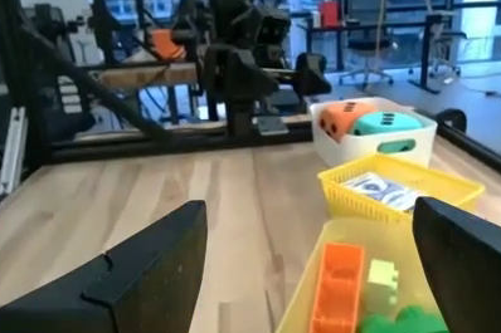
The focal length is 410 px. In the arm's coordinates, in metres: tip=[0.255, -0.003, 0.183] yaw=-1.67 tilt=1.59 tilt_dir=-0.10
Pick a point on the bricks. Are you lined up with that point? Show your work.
Bricks: at (404, 332)
Spot straight below the gripper: below the image
Gap right in the image ≈ 0.061 m
Gap up in the image ≈ 0.133 m
Image right, in the arm's axes = (cos(yaw), sin(yaw)) = (cos(-1.67), sin(-1.67)) = (-0.099, -0.995)
Image up, in the arm's axes = (-sin(yaw), cos(yaw)) = (0.995, -0.099)
Move = gap right · image right + gap up · image up = 0.061 · (-0.099, -0.995) + 0.133 · (0.995, -0.099) = (0.126, -0.074) m
New position = tip + move = (0.255, -0.003) + (0.126, -0.074) = (0.381, -0.077) m
Length of the move = √(0.126² + (-0.074)²) = 0.146 m
Lined up (within 0.02 m)? 0.146 ≥ 0.02, so no
